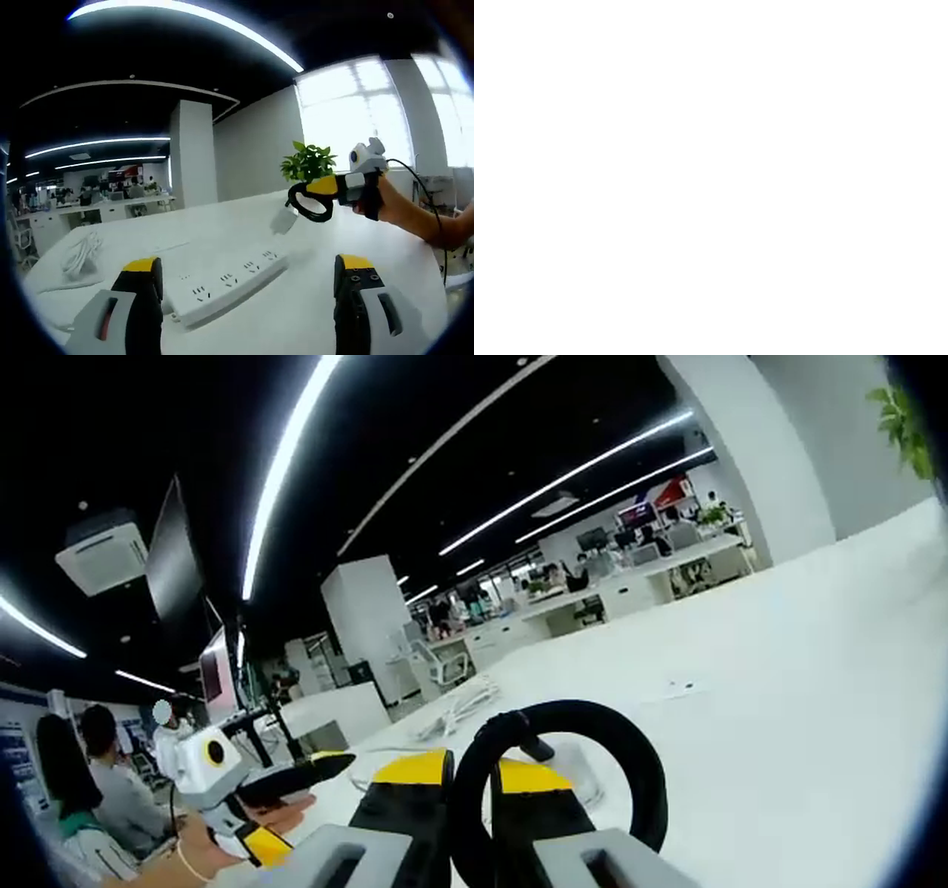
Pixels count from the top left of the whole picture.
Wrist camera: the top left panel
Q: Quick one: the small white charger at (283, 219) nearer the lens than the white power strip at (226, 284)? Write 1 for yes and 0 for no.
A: 0
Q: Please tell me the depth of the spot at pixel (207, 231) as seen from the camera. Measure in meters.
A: Roughly 0.496 meters from the viewpoint.
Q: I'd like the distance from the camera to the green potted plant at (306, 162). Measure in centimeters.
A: About 84.3 centimeters from the camera.
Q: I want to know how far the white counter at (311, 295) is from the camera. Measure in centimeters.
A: Close to 15.9 centimeters.
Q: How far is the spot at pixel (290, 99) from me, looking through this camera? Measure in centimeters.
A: Maybe 231.9 centimeters.
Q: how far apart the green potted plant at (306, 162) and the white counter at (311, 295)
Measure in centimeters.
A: About 78.7 centimeters apart.
